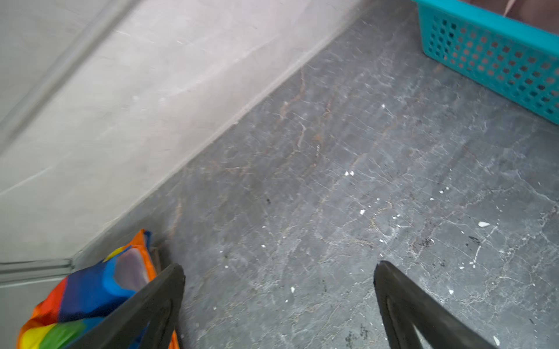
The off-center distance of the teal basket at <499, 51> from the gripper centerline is 22.2 centimetres right.
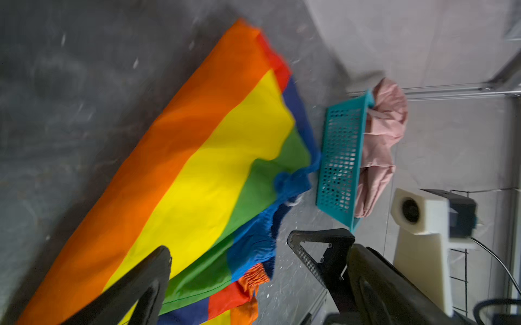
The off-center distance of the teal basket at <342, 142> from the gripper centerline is 22.3 centimetres right.
